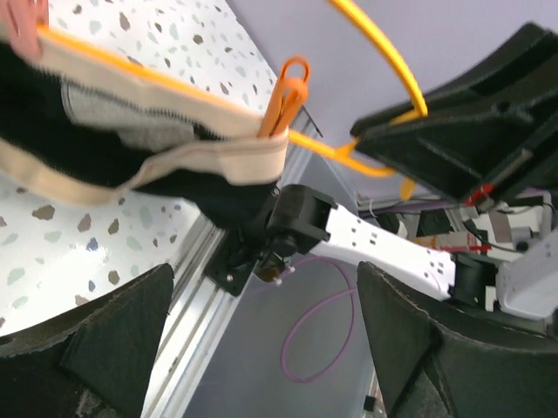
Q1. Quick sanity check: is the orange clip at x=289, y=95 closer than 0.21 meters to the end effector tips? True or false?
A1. true

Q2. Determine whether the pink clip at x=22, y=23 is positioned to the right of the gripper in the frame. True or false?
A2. false

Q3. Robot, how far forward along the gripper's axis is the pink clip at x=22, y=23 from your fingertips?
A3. 11.6 centimeters

